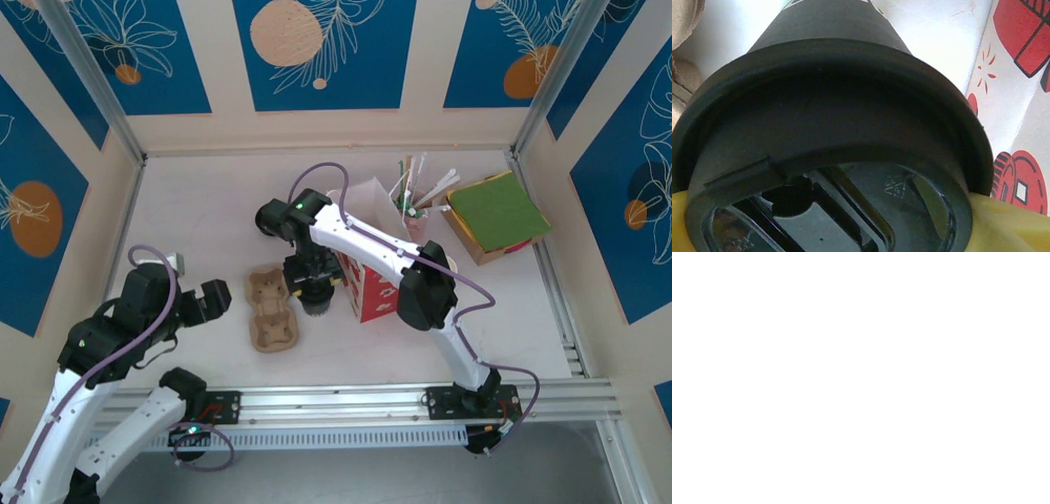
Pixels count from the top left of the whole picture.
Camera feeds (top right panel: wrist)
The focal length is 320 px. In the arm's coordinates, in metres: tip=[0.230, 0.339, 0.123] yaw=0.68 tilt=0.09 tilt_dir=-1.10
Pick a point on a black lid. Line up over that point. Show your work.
Black lid: at (826, 184)
Spot straight below the gripper: (829, 208)
Error right in the image ≈ -0.001 m
Error up in the image ≈ 0.026 m
Image right, in the arm's axes = (cos(yaw), sin(yaw)) = (cos(0.68), sin(0.68)) = (0.778, 0.629)
Image up, in the arm's axes = (-sin(yaw), cos(yaw)) = (-0.629, 0.778)
Move = error right × image right + error up × image up = -0.001 × (0.778, 0.629) + 0.026 × (-0.629, 0.778) = (-0.017, 0.020) m
Target = tip + move = (0.230, 0.339) + (-0.017, 0.020) = (0.213, 0.359) m
Length of the move = √((-0.017)² + 0.020²) = 0.026 m
Lined up before the move (within 0.02 m)? 0.026 ≥ 0.02, so no
